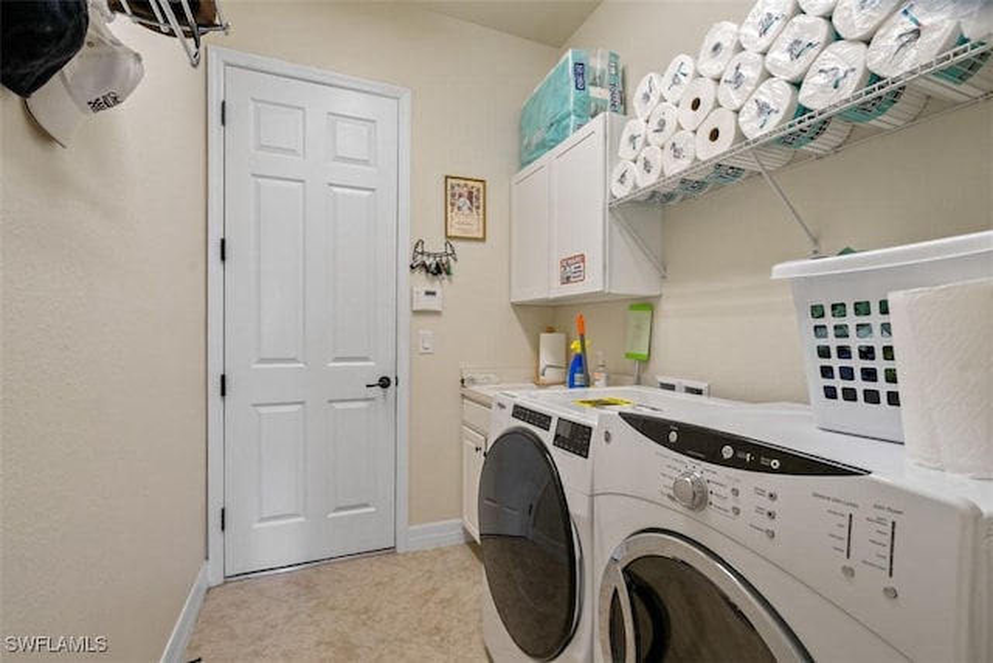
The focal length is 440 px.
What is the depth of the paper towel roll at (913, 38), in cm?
86.9
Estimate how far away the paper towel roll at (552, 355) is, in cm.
253.5
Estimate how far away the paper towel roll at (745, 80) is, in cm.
123.5
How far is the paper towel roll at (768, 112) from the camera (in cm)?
114.9
